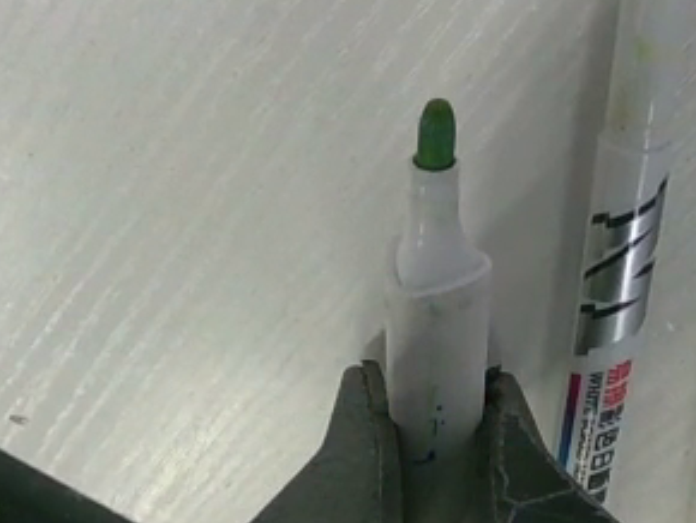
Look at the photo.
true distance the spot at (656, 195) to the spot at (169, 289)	0.076 meters
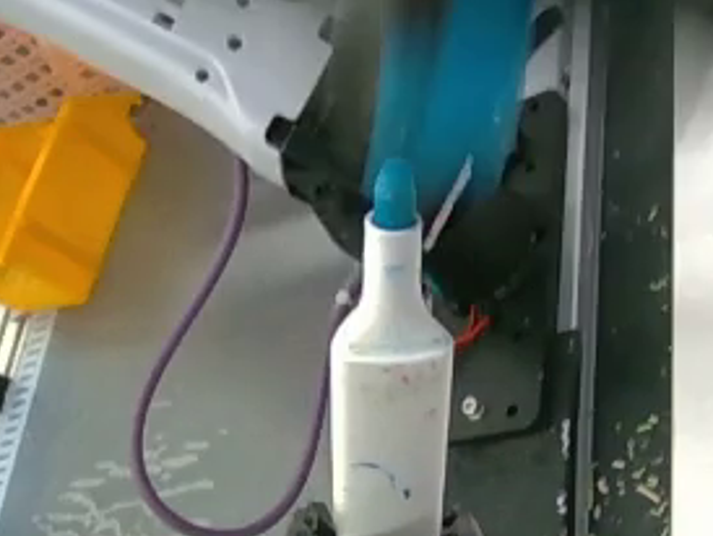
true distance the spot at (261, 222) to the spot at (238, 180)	0.031 meters
